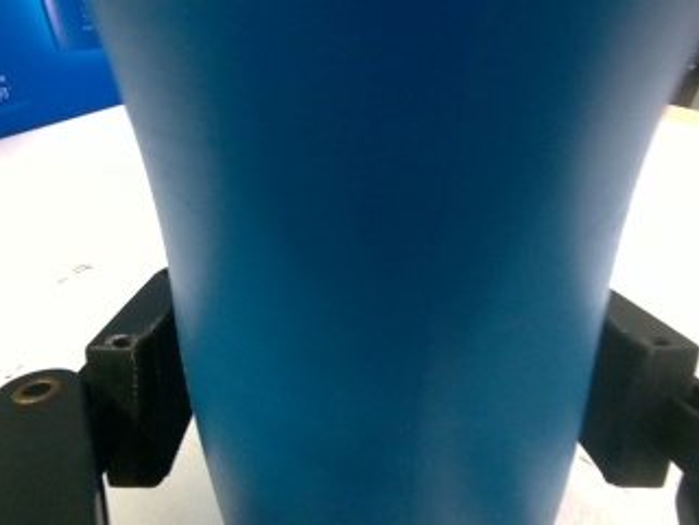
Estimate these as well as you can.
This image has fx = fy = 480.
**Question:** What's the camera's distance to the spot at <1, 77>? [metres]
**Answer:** about 0.311 metres

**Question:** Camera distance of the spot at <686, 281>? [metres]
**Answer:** about 0.198 metres

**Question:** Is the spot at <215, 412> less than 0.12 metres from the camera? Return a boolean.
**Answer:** true

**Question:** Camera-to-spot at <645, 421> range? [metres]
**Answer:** about 0.074 metres

